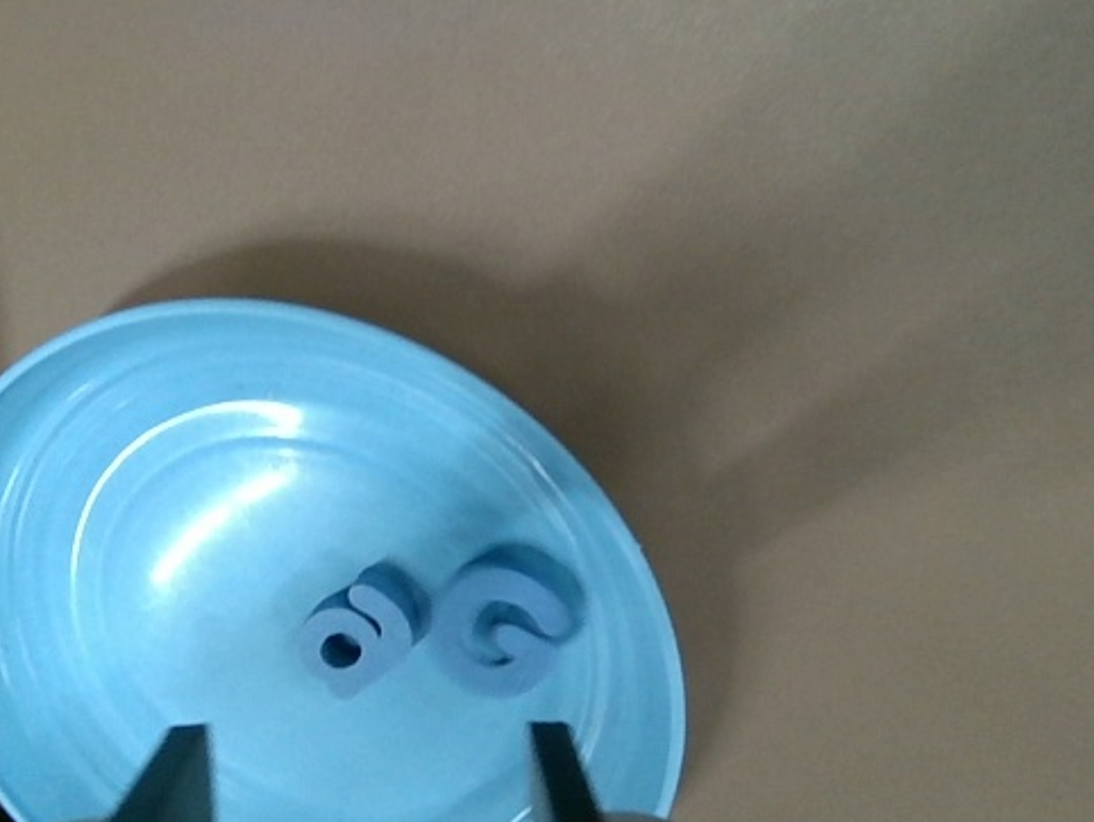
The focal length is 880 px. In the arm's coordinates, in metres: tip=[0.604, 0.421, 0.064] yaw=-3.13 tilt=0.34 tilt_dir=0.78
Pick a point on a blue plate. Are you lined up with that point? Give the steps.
Blue plate: at (182, 480)
Going straight down, the gripper lands at: (442, 596)
Gap right in the image ≈ -0.069 m
Gap up in the image ≈ 0.025 m
Image right, in the arm's axes = (cos(yaw), sin(yaw)) = (cos(-3.13), sin(-3.13)) = (-1.000, -0.012)
Image up, in the arm's axes = (-sin(yaw), cos(yaw)) = (0.012, -1.000)
Move = gap right · image right + gap up · image up = -0.069 · (-1.000, -0.012) + 0.025 · (0.012, -1.000) = (0.069, -0.024) m
Goal = tip + move = (0.604, 0.421) + (0.069, -0.024) = (0.673, 0.397) m
Distance to move = √(0.069² + (-0.024)²) = 0.073 m
Lined up (within 0.02 m)? 0.073 ≥ 0.02, so no
